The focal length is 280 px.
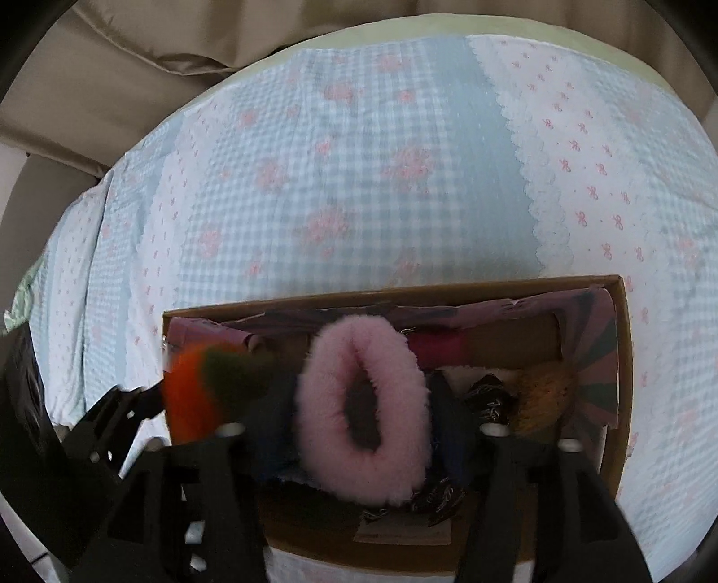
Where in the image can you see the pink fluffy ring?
[364,404]

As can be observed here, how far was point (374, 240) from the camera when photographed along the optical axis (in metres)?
0.24

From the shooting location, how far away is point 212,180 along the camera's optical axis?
331 mm

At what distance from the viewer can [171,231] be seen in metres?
0.35

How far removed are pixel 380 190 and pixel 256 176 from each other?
16.6cm

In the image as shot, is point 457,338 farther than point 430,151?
No

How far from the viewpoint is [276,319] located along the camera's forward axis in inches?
6.64

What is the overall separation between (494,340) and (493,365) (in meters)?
0.02

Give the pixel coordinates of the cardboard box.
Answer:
(626, 359)

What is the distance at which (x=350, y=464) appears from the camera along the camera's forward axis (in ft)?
0.27

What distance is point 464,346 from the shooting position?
177 millimetres

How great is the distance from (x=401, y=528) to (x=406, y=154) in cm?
32.3

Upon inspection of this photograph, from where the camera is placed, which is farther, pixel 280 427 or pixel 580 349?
pixel 580 349

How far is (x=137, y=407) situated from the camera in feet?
0.38

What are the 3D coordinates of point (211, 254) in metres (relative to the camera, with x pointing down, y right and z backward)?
(-0.061, -0.189, -0.306)

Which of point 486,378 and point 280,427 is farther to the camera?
point 486,378

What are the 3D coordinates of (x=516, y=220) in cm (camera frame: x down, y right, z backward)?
(-7.3, 13.8, -20.8)

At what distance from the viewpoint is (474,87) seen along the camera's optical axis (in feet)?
0.76

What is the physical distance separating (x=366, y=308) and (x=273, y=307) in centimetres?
5.5
